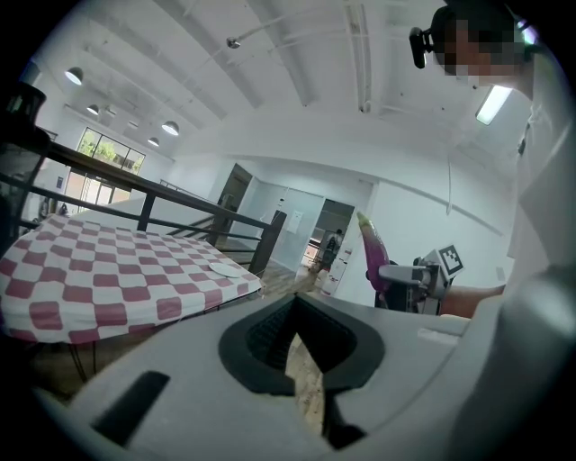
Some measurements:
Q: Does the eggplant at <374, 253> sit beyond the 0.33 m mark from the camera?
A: no
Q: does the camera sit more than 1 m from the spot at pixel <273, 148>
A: yes
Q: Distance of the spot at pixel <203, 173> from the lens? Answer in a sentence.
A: The depth is 3.5 m.
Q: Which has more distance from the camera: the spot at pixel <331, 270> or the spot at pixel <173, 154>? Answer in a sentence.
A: The spot at pixel <173, 154>, it's more distant.
